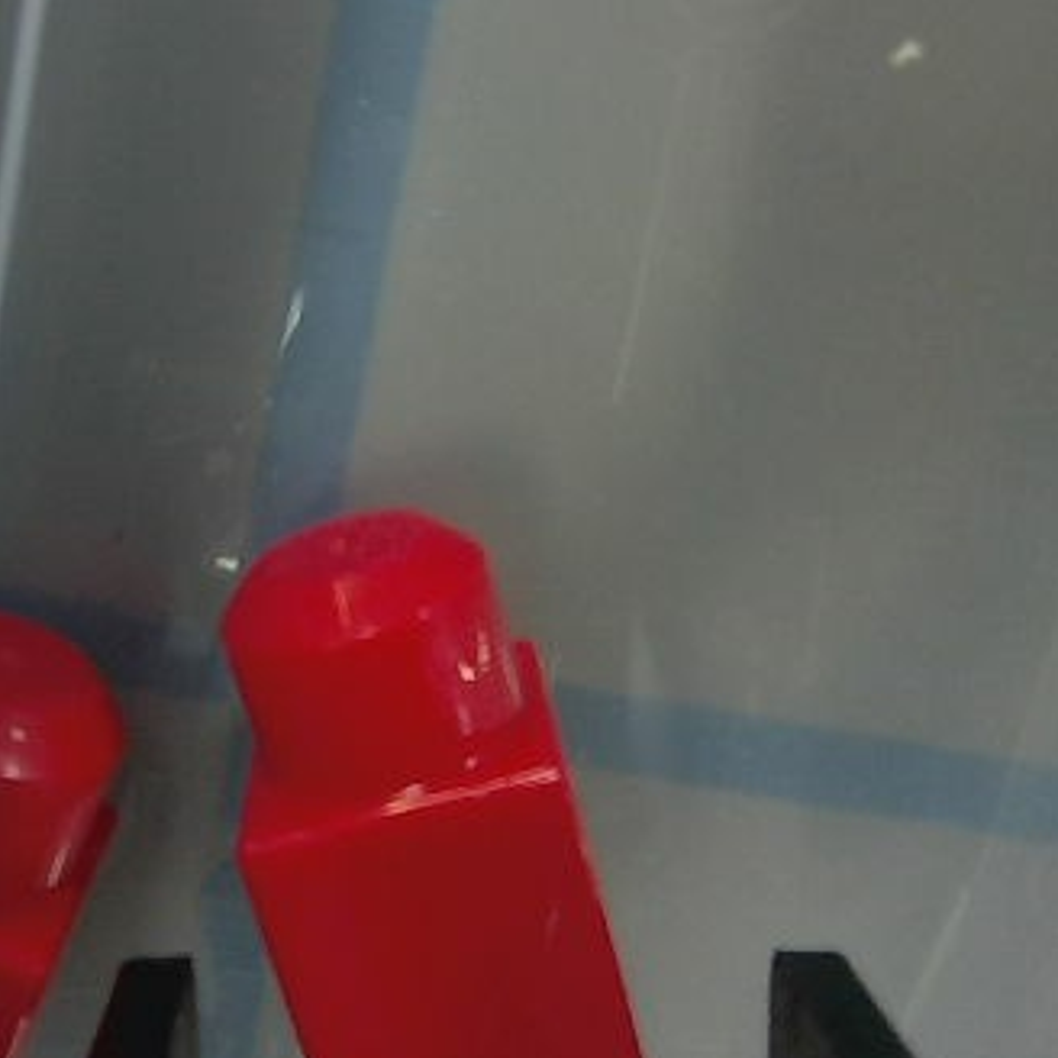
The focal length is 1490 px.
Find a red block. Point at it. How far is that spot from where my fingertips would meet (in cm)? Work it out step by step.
Where the fingertips would meet: pixel (479, 1028), depth ~ 16.0 cm
Red block: pixel (433, 920), depth ~ 13.8 cm
Forward = object depth - fingertip depth = 13.8 - 16.0 = -2.2 cm
Right of the fingertips ~ -0.6 cm
Down from the fingertips ~ -1.8 cm
Total distance = sqrt(forward**2 + right**2 + down**2) = sqrt((-2.2)**2 + (-0.6)**2 + (-1.8)**2) = 2.9 cm
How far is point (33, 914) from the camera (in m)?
0.146
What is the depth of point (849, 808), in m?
0.183
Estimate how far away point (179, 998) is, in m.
0.145
